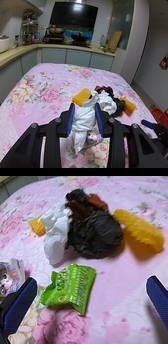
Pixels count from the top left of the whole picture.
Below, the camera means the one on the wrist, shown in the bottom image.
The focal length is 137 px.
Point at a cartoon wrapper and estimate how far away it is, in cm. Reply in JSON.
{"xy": [2, 279], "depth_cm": 15.4}
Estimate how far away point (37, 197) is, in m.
0.401
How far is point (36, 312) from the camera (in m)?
0.138
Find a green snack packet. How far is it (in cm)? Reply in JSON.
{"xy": [71, 288], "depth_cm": 13.4}
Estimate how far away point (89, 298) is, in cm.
14.6
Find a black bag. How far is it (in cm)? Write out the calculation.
Location: (95, 237)
Opposite edges: (70, 245), (119, 225)
Apparent size = sqrt((119 - 70)^2 + (245 - 225)^2) = 53 px
Actual size: about 7.2 cm
Distance = focal length * actual size / apparent size = 137 * 7.2 / 53 = 18.6 cm
